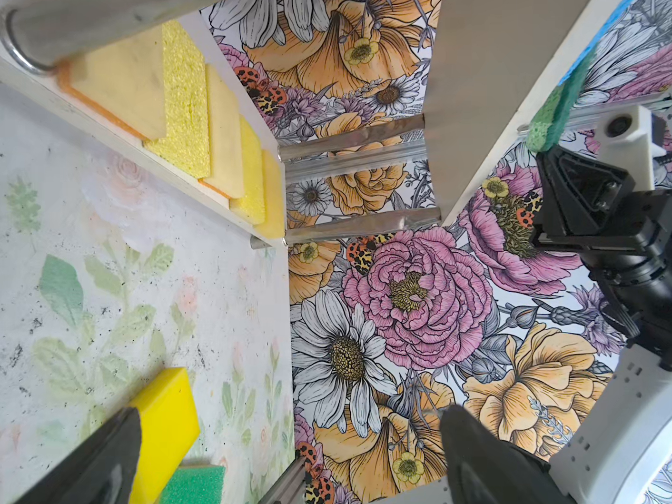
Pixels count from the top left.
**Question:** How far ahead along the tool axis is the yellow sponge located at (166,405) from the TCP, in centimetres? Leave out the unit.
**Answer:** 13.8

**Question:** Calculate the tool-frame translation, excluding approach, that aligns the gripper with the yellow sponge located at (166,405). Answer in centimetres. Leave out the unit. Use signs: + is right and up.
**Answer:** [-11.7, -16.8]

